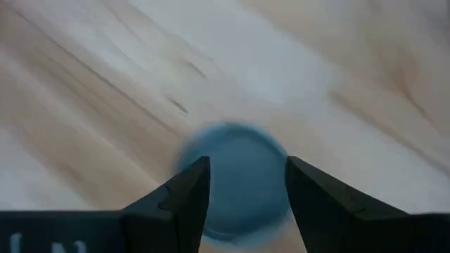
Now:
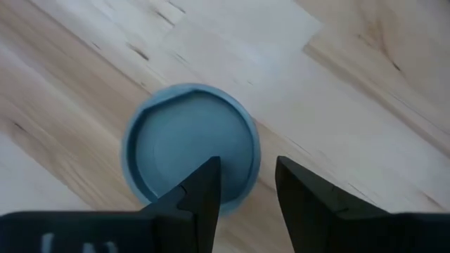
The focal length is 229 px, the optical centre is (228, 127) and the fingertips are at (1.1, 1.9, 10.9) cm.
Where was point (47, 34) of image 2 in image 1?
[90, 87]
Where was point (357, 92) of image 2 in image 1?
[380, 134]
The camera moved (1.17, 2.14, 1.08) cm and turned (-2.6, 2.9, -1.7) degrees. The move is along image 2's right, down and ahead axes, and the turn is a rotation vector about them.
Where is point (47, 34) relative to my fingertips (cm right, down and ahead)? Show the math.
In image 1: (90, 87)
Lens distortion: small
With the camera's turn undone = (90, 87) rotated by (2.6, -2.9, 1.7) degrees = (74, 70)
Disparity in y = 70 − 34 = 36 px
Pixels from centre = 70 − 127 = -57 px
Depth = (focal length × move down − pixels from centre × move ahead) / disparity = (229 × 2.14 − (-57) × 1.08) / 36 = (490.06 − (-61.56)) / 36 = 551.62 / 36 = 15.3 cm
Right of the camera ≈ -12.3 cm
Down from the camera ≈ -6.3 cm
From the fingertips = (right, down, depth) − fingertips = (-12.3, -6.3, 15.3) − (1.1, 1.9, 10.9) = (-13.4, -8.2, 4.4) cm
Between the fingers? no
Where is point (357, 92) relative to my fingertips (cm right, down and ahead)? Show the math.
In image 1: (380, 134)
Lens distortion: small
With the camera's turn undone = (380, 134) rotated by (2.6, -2.9, 1.7) degrees = (364, 128)
Disparity in y = 128 − 92 = 36 px
Pixels from centre = 128 − 127 = 1 px
Depth = (focal length × move down − pixels from centre × move ahead) / disparity = (229 × 2.14 − 1 × 1.08) / 36 = (490.06 − 1.08) / 36 = 488.98 / 36 = 13.6 cm
Right of the camera = (x − centre x) × depth / focal length = (357 − 228) × 13.6 / 229 = 7.7 cm
Down from the camera = (y − centre y) × depth / focal length = (92 − 127) × 13.6 / 229 = -2.1 cm
From the fingertips = (right, down, depth) − fingertips = (7.7, -2.1, 13.6) − (1.1, 1.9, 10.9) = (6.6, -4.0, 2.7) cm
Between the fingers? no
